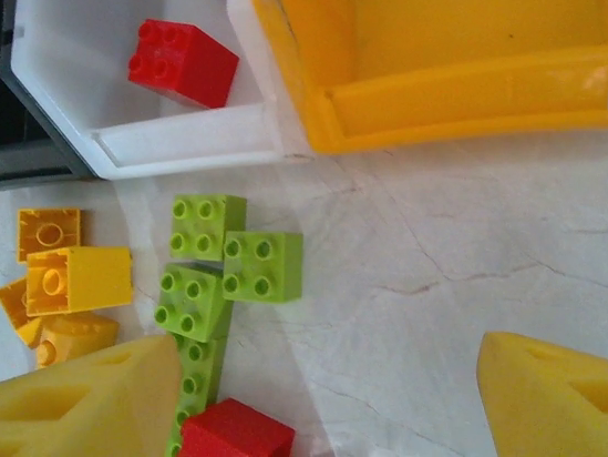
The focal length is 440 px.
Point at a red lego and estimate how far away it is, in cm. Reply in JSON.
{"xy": [178, 62], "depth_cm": 20.2}
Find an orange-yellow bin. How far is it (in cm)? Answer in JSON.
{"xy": [450, 30], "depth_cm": 18.9}
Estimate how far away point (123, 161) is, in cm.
21.2
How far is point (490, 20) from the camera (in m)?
0.183
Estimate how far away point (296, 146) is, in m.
0.176
